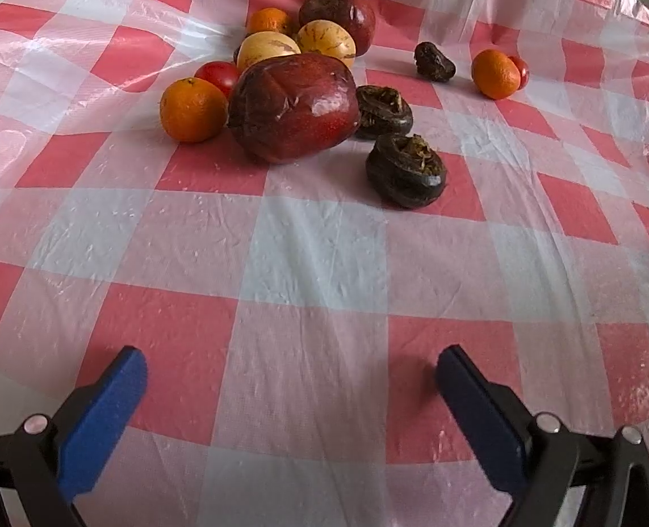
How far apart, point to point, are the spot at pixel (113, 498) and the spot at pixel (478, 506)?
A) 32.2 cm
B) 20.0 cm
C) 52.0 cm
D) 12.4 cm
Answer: D) 12.4 cm
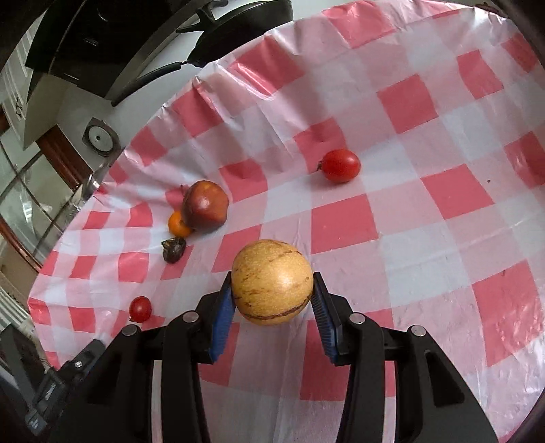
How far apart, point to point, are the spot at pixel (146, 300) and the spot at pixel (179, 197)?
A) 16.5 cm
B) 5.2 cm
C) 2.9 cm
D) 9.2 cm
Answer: A) 16.5 cm
